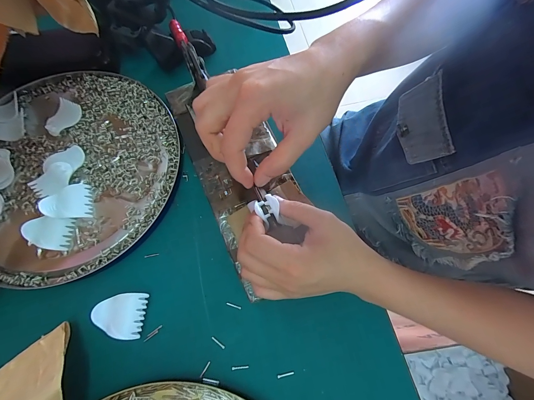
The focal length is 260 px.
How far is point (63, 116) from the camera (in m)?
0.306
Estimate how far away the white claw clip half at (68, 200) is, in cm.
27.9
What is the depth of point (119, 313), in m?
0.243
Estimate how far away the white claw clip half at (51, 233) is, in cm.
27.3
